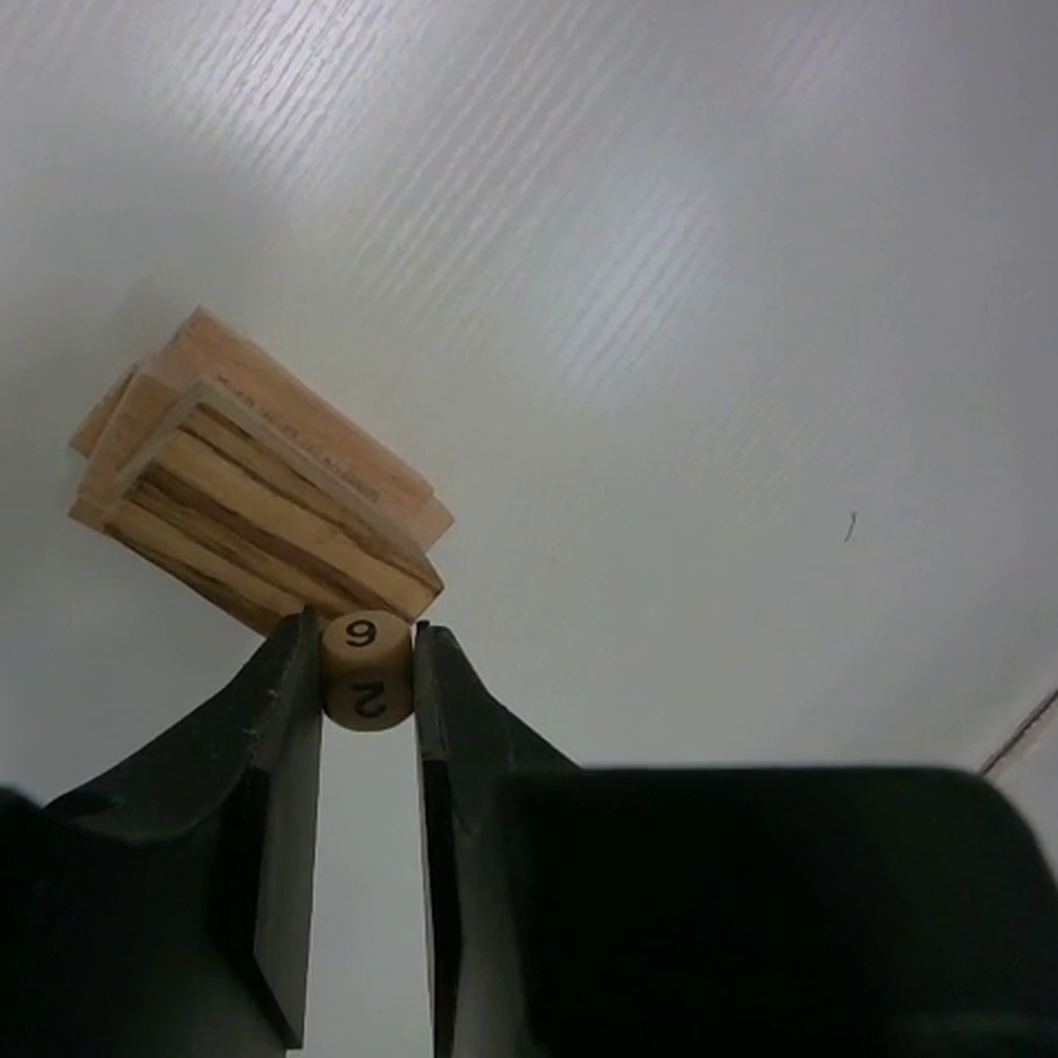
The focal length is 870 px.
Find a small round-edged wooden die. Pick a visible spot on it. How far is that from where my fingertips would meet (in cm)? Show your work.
Where the fingertips would meet: at (370, 637), depth: about 14.9 cm
Small round-edged wooden die: at (364, 668), depth: about 14.0 cm
Ahead = object depth - fingertip depth = 14.0 - 14.9 = -0.9 cm
Right of the fingertips: about 0.0 cm
Down from the fingertips: about 0.4 cm
Total distance = sqrt(ahead^2 + right^2 + down^2) = sqrt((-0.9)^2 + 0.0^2 + 0.4^2) = 1.0 cm
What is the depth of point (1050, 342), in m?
0.286
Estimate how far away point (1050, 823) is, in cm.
37.1
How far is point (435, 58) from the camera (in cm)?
21.5
